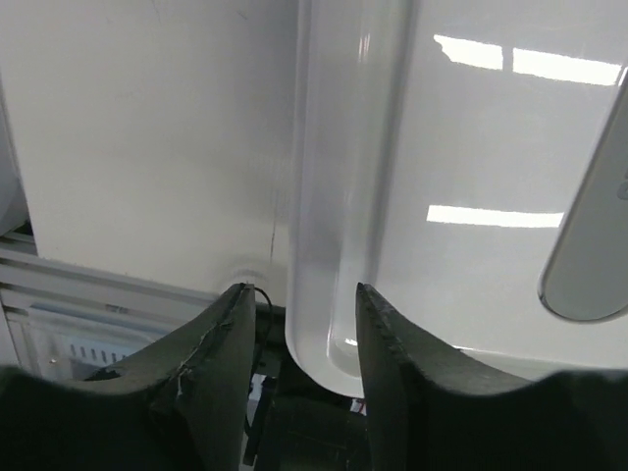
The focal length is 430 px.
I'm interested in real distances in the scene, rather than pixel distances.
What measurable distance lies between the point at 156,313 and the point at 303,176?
300 millimetres

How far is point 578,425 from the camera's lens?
0.100ft

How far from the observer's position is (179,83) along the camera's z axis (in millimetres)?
283

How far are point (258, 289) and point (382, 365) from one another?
25.3 centimetres

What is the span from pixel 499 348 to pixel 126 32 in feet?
0.926

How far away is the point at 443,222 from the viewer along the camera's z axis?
0.139 meters

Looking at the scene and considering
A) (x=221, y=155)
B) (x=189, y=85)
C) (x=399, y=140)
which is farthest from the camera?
(x=221, y=155)

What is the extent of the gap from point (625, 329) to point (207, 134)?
0.853ft

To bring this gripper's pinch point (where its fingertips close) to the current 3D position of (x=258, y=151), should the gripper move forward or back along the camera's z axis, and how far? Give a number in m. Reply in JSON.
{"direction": "forward", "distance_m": 0.150}

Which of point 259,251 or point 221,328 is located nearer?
point 221,328

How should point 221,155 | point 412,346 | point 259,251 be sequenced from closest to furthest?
point 412,346
point 221,155
point 259,251

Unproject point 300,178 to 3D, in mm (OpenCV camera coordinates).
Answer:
(-5, -19, 140)

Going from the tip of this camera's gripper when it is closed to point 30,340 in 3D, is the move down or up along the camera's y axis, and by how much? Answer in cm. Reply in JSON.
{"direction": "down", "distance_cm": 9.0}

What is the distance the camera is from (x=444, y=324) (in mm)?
160

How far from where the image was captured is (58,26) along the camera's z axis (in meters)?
0.274

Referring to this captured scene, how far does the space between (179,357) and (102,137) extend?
0.281 meters

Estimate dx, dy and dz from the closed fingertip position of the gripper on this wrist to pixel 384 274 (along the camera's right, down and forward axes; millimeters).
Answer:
(31, -5, 3)

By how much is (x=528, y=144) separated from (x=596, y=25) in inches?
1.29

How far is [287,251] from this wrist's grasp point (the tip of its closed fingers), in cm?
18.8

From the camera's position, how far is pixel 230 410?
0.311ft

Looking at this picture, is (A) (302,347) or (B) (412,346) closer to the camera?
(B) (412,346)

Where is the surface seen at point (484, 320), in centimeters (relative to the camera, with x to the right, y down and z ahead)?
(6.1, 3.1, 15.6)

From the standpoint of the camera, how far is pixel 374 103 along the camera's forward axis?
0.124m

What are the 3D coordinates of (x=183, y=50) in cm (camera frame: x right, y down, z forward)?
(-8.5, -12.0, 27.2)

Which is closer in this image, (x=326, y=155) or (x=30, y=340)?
(x=326, y=155)

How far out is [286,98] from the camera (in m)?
0.279

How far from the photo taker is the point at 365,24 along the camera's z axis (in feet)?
0.368
